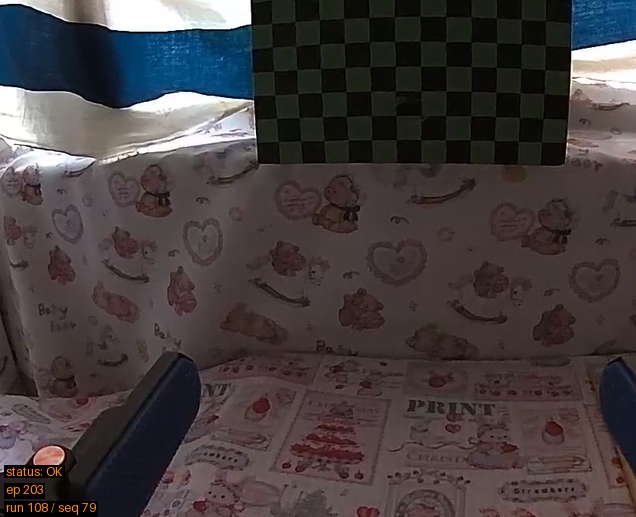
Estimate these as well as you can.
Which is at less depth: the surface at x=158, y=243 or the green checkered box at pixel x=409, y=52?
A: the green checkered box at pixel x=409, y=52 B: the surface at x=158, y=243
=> A
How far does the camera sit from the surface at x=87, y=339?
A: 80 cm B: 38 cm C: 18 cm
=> B
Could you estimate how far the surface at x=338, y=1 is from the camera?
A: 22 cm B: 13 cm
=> A
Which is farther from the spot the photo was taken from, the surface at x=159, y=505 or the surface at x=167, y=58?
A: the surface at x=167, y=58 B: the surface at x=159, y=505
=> A
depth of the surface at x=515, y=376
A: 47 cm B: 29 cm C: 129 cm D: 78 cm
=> B
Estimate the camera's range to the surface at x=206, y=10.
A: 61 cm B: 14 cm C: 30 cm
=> C
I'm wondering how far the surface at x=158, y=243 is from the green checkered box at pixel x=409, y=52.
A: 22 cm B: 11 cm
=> A
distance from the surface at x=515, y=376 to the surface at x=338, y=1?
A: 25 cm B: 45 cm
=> A
